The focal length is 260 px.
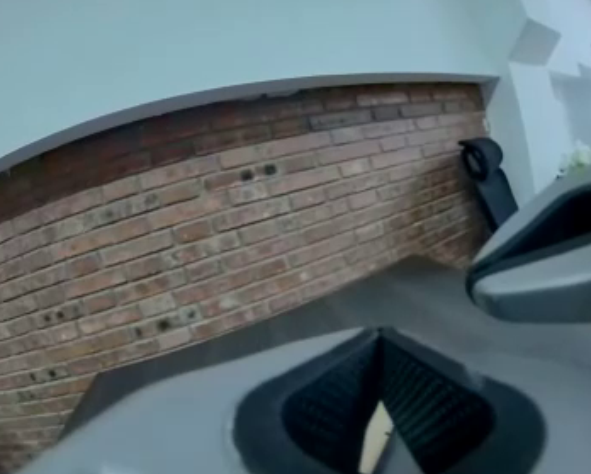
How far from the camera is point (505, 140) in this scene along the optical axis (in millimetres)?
844

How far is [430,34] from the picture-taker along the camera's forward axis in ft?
2.143

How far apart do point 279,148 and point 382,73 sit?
1.314 feet

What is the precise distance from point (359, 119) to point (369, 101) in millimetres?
85

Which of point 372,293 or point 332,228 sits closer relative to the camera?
point 372,293

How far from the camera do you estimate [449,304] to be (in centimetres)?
54.5

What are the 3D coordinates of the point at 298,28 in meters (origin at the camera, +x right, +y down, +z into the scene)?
(-0.025, -0.574, 0.588)

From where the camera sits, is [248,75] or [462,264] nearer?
[248,75]

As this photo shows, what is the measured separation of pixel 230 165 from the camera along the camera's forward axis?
750 millimetres

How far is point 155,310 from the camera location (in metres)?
0.767

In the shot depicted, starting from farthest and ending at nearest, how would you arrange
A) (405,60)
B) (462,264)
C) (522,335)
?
(462,264)
(405,60)
(522,335)

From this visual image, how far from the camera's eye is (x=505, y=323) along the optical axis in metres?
0.403

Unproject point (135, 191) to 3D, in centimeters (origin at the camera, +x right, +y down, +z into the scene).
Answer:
(-46.5, -11.8, 71.5)

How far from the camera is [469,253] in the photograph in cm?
96.1

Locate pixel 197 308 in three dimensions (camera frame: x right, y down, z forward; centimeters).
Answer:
(-29.7, 21.5, 78.9)

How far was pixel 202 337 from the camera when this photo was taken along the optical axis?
80.2 centimetres

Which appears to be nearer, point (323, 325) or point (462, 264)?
point (323, 325)

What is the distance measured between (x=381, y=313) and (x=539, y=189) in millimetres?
926

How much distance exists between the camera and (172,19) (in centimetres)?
53.3

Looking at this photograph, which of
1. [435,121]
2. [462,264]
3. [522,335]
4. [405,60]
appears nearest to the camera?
[522,335]

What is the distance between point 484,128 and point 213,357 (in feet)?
4.521

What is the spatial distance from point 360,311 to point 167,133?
737mm

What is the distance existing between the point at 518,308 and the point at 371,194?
2.605 ft
